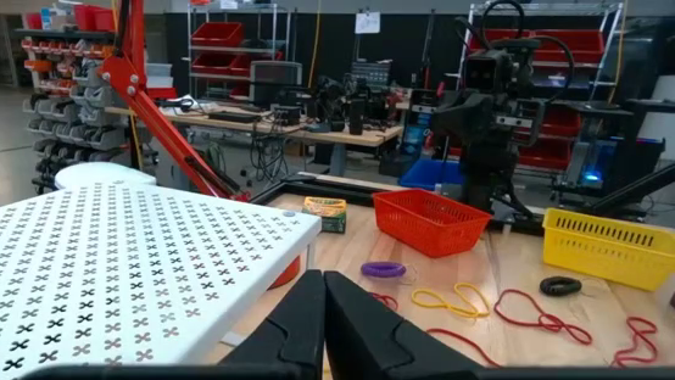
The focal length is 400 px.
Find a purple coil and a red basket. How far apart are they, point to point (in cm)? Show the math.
Purple coil: pixel (384, 269), depth: about 51.0 cm
Red basket: pixel (453, 230), depth: about 55.1 cm
Offset across the image: about 11.9 cm
Depth offset = 55.1 - 51.0 = 4.1 cm
Total distance = sqrt(offset across the image^2 + depth offset^2) = sqrt(11.9^2 + 4.1^2) = 12.6 cm
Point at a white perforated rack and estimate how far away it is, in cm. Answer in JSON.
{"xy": [96, 274], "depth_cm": 20.9}
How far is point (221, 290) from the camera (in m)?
0.20
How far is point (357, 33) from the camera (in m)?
4.27
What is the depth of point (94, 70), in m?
2.63
